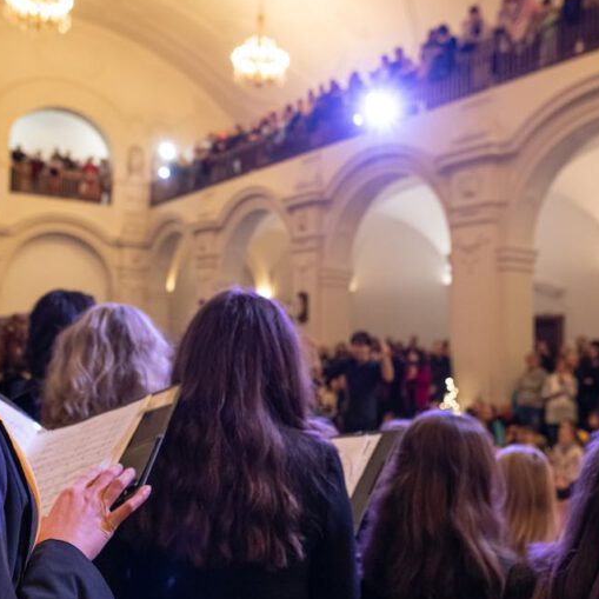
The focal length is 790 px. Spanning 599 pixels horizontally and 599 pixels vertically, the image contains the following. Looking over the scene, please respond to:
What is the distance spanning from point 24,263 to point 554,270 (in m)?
12.0

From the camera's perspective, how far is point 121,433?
1.50 m

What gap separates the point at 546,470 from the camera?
2813mm

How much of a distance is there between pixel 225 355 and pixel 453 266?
9.65 m

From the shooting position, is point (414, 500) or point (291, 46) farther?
point (291, 46)

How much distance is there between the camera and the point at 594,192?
1466 centimetres

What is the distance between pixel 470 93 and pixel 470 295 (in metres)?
2.84

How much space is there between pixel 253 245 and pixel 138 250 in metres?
2.95

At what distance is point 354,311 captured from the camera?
19.5 metres

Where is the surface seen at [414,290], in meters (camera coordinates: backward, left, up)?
(-18.98, -2.74, 0.22)

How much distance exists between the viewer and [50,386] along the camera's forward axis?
2.36 m

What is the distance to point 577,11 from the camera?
390 inches

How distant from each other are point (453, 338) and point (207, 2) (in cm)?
1020

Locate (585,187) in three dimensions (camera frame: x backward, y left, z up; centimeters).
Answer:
(-1462, -518, 202)

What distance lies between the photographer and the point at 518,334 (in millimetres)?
10656

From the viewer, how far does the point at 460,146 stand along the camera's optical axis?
11018 millimetres

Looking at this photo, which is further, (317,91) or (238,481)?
(317,91)

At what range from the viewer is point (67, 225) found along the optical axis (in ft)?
62.7

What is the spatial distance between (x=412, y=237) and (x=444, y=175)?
288 inches

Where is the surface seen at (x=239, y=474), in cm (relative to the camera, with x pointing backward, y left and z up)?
(-172, 13, -38)

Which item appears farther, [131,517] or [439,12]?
[439,12]

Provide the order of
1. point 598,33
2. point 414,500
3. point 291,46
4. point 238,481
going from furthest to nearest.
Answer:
point 291,46 > point 598,33 > point 414,500 > point 238,481

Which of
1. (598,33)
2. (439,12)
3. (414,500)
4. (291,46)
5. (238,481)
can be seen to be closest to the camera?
(238,481)
